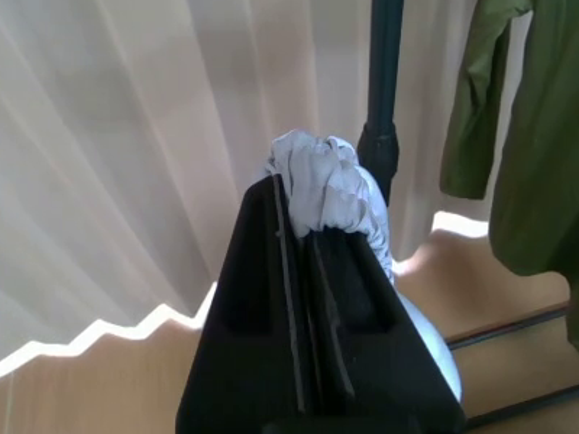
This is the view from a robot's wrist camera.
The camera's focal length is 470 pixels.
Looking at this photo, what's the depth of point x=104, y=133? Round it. I'd estimate 65 cm.
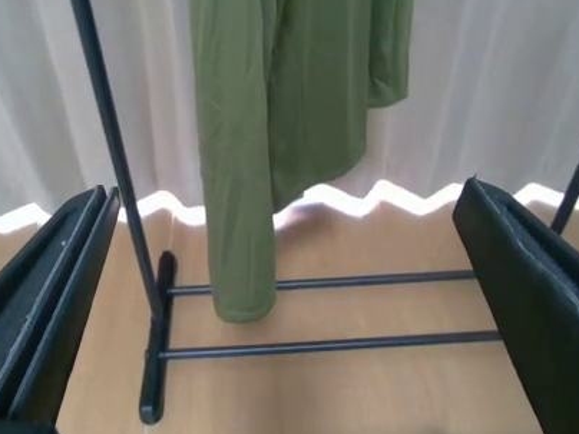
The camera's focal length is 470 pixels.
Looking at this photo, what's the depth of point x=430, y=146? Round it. I'd estimate 110 cm.
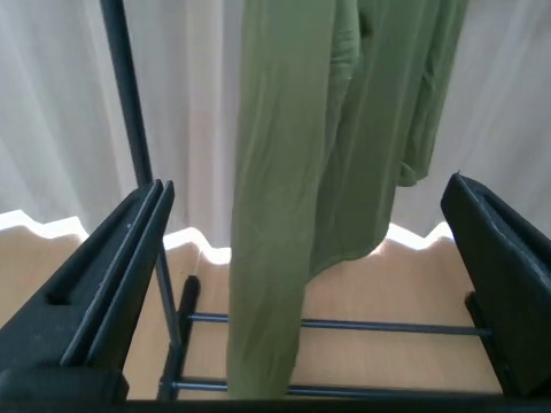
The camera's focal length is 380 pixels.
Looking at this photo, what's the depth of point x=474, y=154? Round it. I'd estimate 84 cm.
